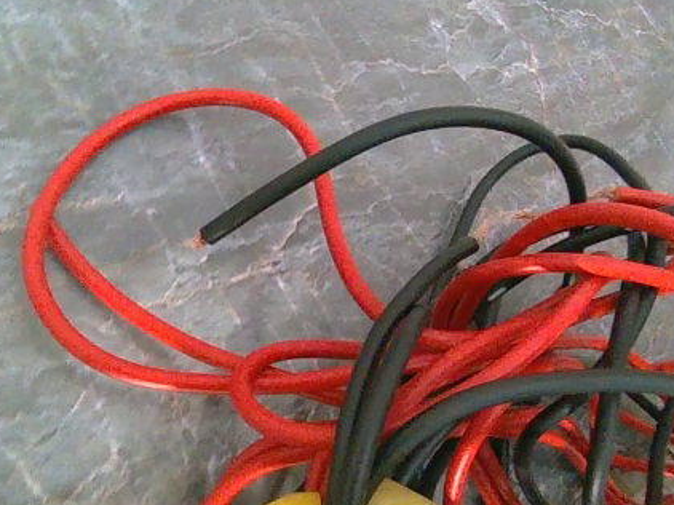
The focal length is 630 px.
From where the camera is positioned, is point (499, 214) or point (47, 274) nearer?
point (47, 274)

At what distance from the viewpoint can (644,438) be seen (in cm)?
15.9

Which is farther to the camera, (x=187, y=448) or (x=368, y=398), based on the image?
(x=187, y=448)

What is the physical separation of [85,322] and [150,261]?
0.053 ft

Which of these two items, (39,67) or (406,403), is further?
(39,67)

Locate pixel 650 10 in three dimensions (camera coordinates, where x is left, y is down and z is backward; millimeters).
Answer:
(-112, -86, -227)

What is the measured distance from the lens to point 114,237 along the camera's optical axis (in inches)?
4.46

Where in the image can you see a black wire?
(350,449)

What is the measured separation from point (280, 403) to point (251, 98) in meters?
0.063

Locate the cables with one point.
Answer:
(586, 337)

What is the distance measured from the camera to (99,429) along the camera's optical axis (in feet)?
0.337

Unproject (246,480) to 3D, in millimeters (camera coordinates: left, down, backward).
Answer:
(15, 38, -103)

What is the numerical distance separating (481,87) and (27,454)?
0.455ft

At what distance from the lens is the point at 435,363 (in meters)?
0.097

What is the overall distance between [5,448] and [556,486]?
4.59 inches

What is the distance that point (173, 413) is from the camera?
109mm

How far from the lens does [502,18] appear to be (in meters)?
0.185

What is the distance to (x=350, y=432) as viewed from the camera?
0.079m

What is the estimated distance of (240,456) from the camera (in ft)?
0.351
